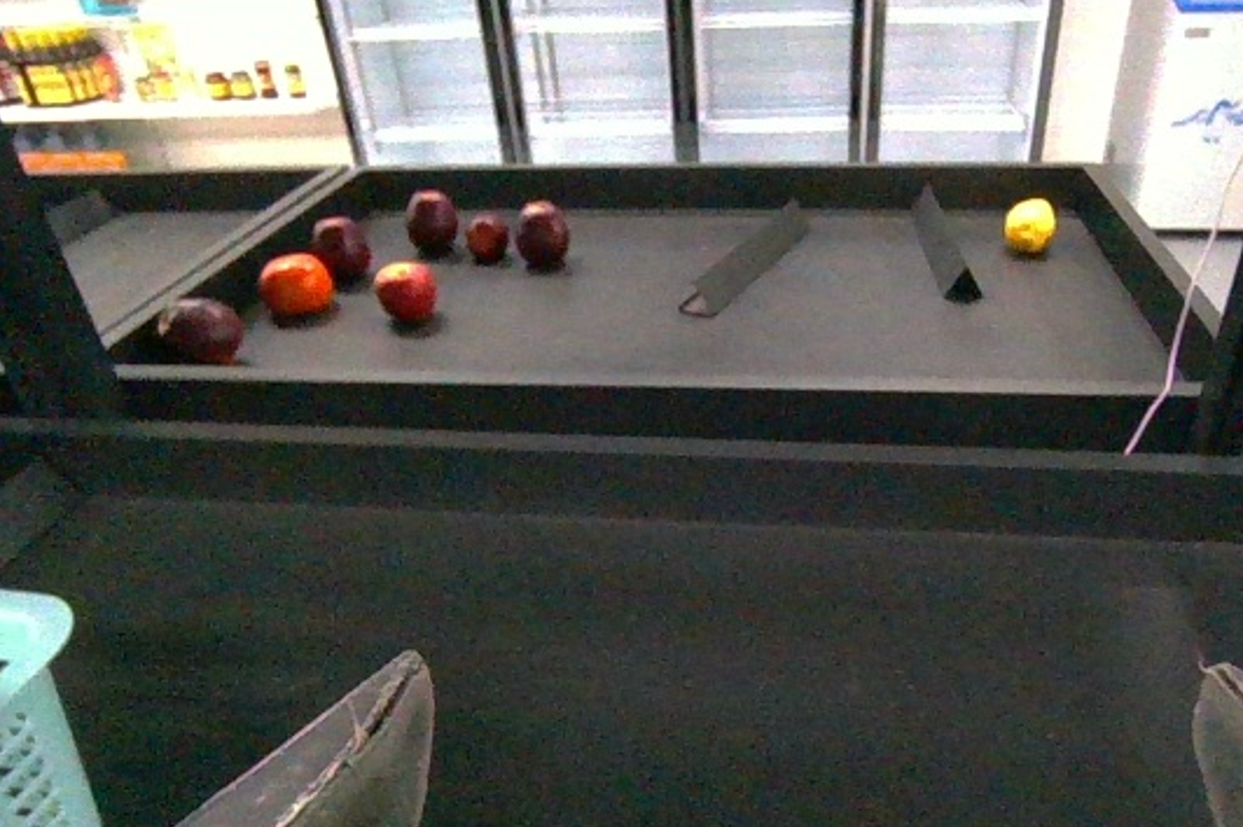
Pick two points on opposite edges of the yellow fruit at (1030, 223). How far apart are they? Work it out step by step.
Actual span ≈ 8.3 cm
Endpoints: (1030, 199), (1030, 258)
Apparent span = 258 - 199 = 59 px
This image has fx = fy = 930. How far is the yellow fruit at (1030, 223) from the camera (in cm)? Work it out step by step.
Depth = focal length · actual span / apparent span = 930 · 8.3 / 59 = 130.8 cm
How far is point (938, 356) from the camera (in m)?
1.080
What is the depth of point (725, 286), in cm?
124.6
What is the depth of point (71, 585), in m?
0.763
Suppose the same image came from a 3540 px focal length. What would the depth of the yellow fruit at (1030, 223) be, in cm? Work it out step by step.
Depth = focal length · actual span / apparent span = 3540 · 8.3 / 59 = 498.0 cm
